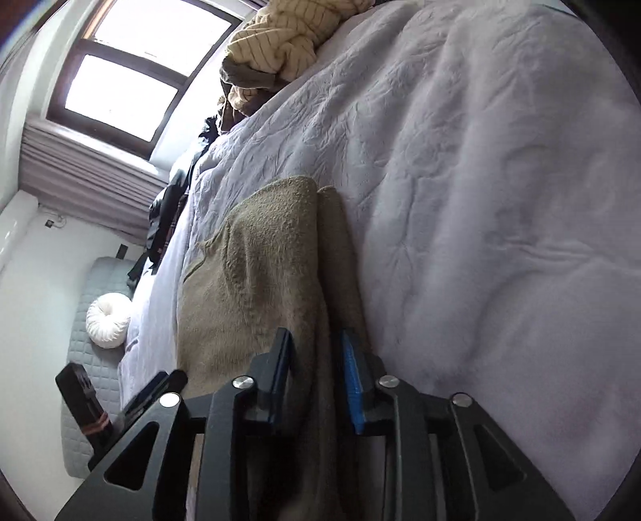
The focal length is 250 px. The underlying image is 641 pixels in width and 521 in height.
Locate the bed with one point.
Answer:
(480,200)

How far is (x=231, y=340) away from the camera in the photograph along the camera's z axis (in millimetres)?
164

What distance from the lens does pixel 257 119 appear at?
1.106ft

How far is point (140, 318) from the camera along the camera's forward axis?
1008mm

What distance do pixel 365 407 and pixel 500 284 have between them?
0.209 feet

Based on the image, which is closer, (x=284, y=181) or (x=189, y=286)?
(x=284, y=181)

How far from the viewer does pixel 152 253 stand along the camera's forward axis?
748 mm

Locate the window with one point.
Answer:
(123, 80)

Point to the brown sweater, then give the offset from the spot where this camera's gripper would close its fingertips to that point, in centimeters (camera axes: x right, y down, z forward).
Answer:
(261, 261), offset (-3.4, -4.4, 2.0)

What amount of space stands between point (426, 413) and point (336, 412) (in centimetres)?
5.2

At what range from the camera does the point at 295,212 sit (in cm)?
14.4

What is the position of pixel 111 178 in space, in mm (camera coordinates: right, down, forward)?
(-1590, -737, 1338)

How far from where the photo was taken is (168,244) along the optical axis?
731 millimetres

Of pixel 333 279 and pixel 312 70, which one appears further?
pixel 312 70

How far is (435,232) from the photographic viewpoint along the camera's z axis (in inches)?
3.91

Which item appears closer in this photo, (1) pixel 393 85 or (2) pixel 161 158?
(1) pixel 393 85

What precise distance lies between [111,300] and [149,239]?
2.658 ft

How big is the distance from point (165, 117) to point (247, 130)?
67.45 inches

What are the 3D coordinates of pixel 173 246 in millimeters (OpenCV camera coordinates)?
(-401, -75, 619)

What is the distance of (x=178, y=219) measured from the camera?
2.423 feet
